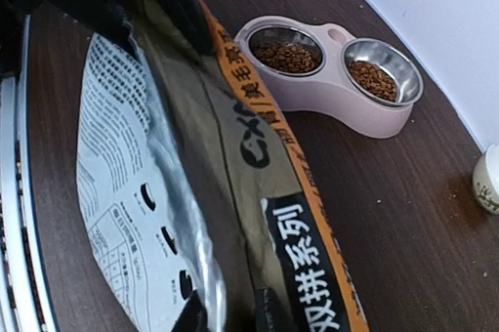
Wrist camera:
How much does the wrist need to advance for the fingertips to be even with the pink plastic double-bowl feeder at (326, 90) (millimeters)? 364 mm
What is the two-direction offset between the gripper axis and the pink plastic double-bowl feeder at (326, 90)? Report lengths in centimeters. right: 13.3 cm, down: 4.8 cm
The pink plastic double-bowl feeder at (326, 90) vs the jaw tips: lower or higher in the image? higher
